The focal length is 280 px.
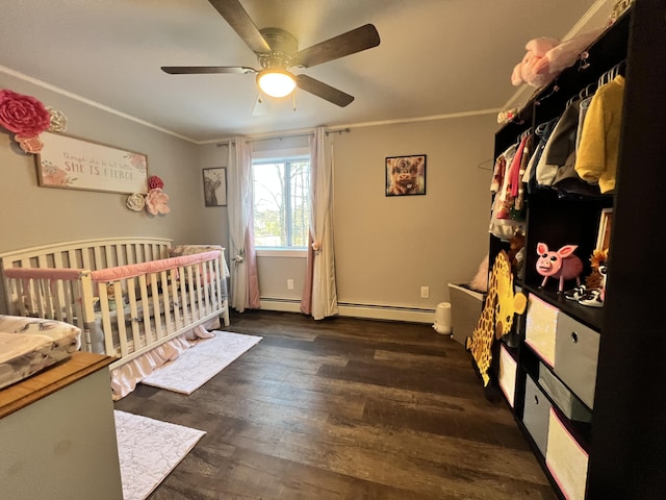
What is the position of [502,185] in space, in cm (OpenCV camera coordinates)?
(103, -39, 168)

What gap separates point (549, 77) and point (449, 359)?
1.94 m

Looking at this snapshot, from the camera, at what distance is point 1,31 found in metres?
1.49

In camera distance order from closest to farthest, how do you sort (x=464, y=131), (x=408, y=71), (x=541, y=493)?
(x=541, y=493) < (x=408, y=71) < (x=464, y=131)

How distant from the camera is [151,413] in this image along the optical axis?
1.66 meters

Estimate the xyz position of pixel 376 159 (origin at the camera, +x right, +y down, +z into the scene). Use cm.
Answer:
(47, -98, 299)

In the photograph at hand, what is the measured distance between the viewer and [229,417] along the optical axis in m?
1.63

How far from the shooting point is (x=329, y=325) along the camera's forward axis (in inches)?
119

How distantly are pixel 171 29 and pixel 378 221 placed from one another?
89.1 inches

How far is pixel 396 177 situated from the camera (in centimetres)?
294

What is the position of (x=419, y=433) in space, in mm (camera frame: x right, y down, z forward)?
(465, 984, 1478)

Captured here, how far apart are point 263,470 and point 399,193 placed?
2.55 m

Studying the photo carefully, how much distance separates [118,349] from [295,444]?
1449 mm

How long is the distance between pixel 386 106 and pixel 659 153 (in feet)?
6.90

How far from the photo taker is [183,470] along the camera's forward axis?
1.29 metres

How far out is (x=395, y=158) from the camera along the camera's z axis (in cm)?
293

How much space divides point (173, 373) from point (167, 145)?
2.50 metres

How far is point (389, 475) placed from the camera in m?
1.25

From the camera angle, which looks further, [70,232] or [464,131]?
[464,131]

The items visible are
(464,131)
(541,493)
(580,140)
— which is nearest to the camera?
(580,140)

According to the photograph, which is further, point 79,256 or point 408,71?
point 79,256

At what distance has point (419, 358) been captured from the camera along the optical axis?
226 cm

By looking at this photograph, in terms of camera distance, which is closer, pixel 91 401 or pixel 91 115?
pixel 91 401
